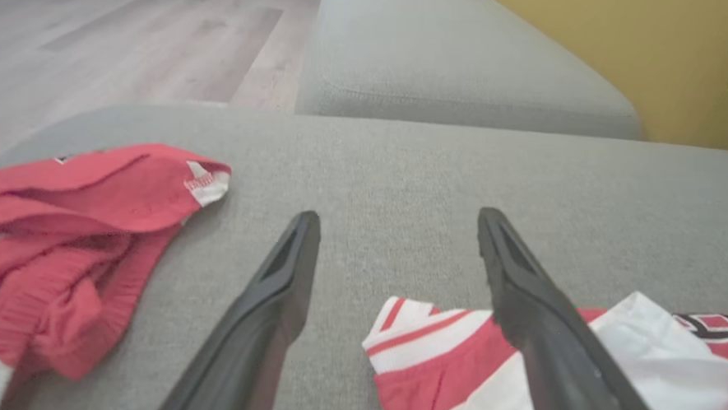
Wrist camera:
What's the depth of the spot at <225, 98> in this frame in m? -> 1.246 m
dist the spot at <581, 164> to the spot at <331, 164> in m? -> 0.230 m
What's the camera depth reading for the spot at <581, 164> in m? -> 0.357 m
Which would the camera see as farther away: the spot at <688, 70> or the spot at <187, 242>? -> The spot at <688, 70>
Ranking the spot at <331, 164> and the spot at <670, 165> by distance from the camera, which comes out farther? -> The spot at <670, 165>
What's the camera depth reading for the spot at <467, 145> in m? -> 0.378 m
